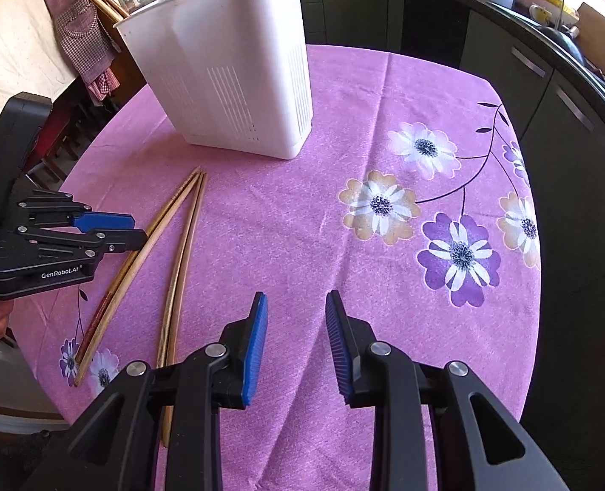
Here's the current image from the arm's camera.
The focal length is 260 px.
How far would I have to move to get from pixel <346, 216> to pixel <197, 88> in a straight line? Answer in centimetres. 15.3 cm.
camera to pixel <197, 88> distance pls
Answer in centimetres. 16.4 cm.
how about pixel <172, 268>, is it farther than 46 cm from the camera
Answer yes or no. No.
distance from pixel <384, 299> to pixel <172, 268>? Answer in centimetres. 15.8 cm.
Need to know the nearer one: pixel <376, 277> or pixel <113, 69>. Pixel <376, 277>.
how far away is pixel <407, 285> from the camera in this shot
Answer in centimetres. 16.4 cm.
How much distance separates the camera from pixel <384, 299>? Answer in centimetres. 16.2 cm.
